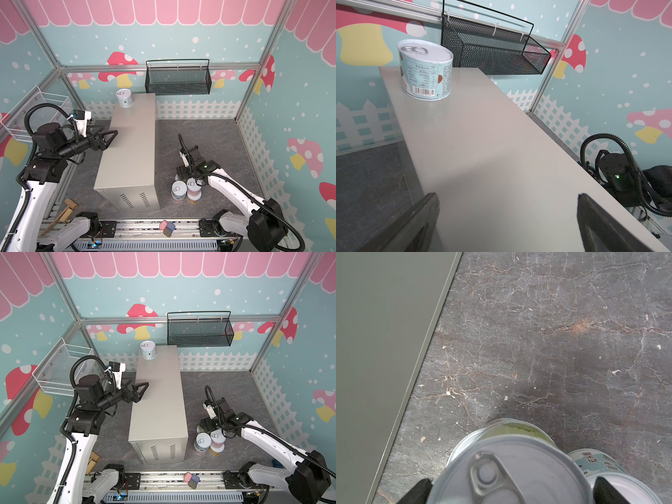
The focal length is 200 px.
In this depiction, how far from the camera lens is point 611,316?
198 millimetres

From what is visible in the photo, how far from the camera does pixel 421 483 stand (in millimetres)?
89

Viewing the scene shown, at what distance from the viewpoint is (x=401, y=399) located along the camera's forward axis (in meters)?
0.215

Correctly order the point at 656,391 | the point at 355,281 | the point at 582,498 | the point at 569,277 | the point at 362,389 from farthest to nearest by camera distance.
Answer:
the point at 569,277 → the point at 656,391 → the point at 362,389 → the point at 355,281 → the point at 582,498

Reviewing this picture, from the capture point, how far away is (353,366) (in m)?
0.152

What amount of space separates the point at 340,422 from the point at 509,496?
0.482ft

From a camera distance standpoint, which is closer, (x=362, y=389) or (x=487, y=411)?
(x=362, y=389)

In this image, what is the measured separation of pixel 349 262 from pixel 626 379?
0.234 metres

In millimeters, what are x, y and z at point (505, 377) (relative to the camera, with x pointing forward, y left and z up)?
(212, -2, 1)

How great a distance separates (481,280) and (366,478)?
0.227 meters

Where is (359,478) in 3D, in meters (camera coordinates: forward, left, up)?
(0.196, 0.137, -0.090)

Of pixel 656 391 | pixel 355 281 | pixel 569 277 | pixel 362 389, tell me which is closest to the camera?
pixel 355 281

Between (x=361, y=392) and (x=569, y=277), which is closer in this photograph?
(x=361, y=392)

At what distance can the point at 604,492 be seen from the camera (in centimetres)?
8.2

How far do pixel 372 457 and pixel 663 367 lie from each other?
0.297 metres

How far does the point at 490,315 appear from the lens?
0.219 metres

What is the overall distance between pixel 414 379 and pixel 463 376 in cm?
5.5

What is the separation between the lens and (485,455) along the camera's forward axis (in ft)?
0.283

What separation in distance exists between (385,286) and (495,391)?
12.6 cm

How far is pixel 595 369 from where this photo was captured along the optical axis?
19.7cm

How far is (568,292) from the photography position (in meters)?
0.207

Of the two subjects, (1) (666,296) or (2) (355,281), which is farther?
(1) (666,296)

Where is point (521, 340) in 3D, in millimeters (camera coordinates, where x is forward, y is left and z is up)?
(212, -19, 38)
